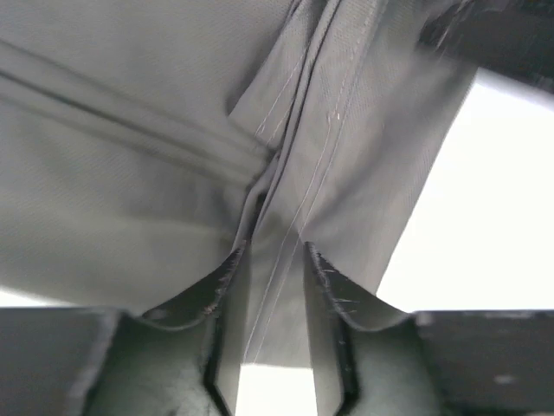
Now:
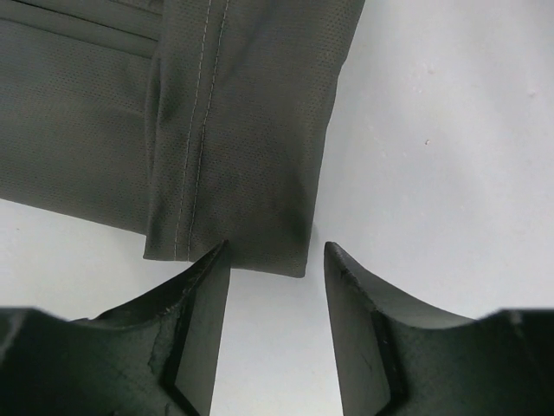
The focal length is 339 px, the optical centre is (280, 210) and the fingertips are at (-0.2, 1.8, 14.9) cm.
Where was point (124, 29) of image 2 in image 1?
[228, 164]
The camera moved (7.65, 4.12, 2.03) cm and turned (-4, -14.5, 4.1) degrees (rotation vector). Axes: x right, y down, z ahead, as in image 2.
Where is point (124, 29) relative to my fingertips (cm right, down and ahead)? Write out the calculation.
Match in image 1: (228, 164)
Lens distortion: small
Without the rotation = (228, 164) rotated by (4, 14.5, -4.1) degrees = (310, 141)
Parallax in x = 310 − 124 = 186 px
Pixels from centre = 310 − 280 = 30 px
Depth = (focal length × move right − pixels from centre × move ahead) ÷ parallax = (339 × 7.65 − 30 × 2.03) ÷ 186 = (2593.35 − 60.9) ÷ 186 = 2532.45 ÷ 186 = 13.6 cm
Right of the camera = (x − centre x) × depth ÷ focal length = (124 − 280) × 13.6 ÷ 339 = -6.3 cm
Down from the camera = (y − centre y) × depth ÷ focal length = (29 − 210) × 13.6 ÷ 339 = -7.3 cm
Offset = (right, down, depth) − fingertips = (-6.3, -7.3, 13.6) − (-0.2, 1.8, 14.9) = (-6.1, -9.1, -1.3) cm
Between the fingers? no
